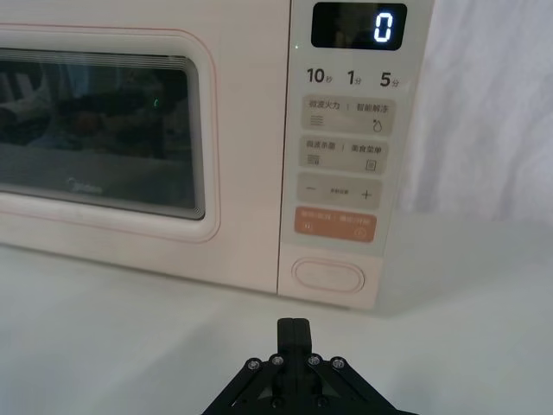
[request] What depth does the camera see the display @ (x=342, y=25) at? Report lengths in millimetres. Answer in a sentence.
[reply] Seen from the camera, the display @ (x=342, y=25) lies at a depth of 195 millimetres.
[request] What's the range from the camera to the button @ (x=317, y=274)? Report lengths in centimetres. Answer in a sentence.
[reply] Measured from the camera, the button @ (x=317, y=274) is 27.0 centimetres away.
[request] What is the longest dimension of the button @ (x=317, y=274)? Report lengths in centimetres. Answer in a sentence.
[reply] Judging from the image, the button @ (x=317, y=274) is about 5.6 centimetres long.
